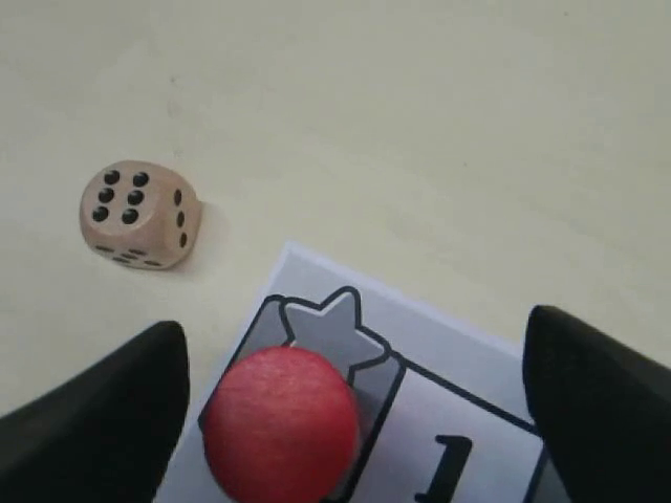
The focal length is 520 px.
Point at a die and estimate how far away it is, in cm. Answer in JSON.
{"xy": [141, 210], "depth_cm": 16.4}
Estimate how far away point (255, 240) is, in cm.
18.9
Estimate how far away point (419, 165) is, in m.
0.19
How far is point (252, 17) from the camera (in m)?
0.23
